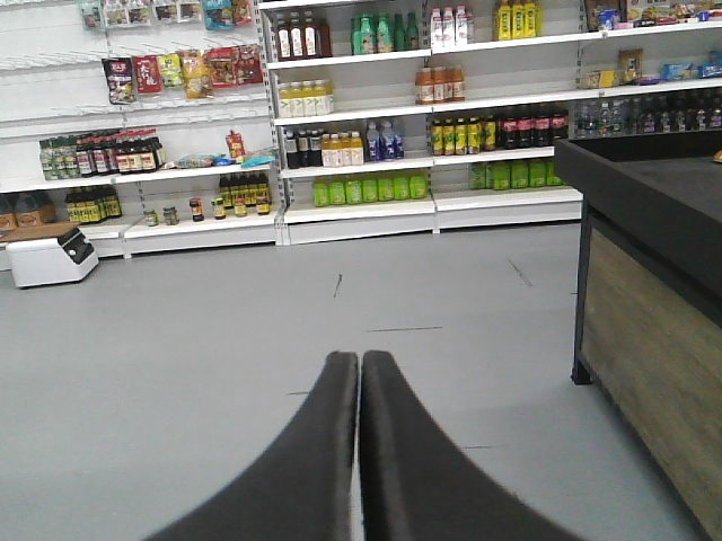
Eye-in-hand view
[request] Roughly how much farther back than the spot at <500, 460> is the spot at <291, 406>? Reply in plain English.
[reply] Roughly 0.30 metres farther from the camera.
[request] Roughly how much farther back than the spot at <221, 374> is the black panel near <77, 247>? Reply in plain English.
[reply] Roughly 1.10 metres farther from the camera.
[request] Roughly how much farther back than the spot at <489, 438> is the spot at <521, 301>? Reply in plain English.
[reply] Roughly 0.78 metres farther from the camera.
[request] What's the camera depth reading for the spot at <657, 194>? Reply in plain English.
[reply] 1.02 metres or so.
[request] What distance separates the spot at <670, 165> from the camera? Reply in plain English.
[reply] Estimated at 1.46 metres.
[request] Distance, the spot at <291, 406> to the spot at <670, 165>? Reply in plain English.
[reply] Close to 1.27 metres.
